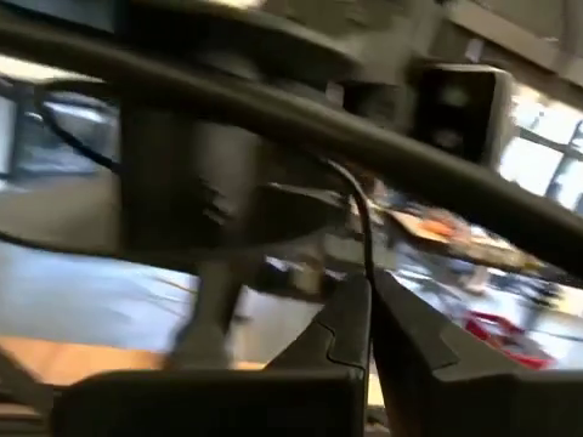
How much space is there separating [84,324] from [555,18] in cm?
412.5

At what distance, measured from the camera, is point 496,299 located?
362.4cm

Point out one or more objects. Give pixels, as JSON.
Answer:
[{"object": "hair-thin dark cord", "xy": [367, 243]}]

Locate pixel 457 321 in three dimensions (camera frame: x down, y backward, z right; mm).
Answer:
(831, -3041, 1344)

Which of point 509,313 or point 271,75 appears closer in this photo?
point 271,75

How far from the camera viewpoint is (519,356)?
8.015ft

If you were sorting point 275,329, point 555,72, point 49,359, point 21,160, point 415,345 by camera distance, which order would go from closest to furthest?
point 415,345 → point 49,359 → point 275,329 → point 21,160 → point 555,72

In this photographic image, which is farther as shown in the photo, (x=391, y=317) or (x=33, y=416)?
(x=33, y=416)

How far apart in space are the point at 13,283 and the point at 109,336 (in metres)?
0.605

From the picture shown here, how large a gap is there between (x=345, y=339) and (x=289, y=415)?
33 millimetres

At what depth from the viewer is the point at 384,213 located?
251.3 cm

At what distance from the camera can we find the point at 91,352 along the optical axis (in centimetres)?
70.1

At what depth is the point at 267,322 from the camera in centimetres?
241.6

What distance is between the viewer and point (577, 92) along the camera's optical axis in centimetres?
345.1

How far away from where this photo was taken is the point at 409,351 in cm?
6.5

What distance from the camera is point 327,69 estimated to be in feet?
0.325

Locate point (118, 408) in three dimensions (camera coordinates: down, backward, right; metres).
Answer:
(0.017, -0.037, -0.016)

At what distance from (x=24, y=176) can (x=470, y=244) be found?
9.952ft
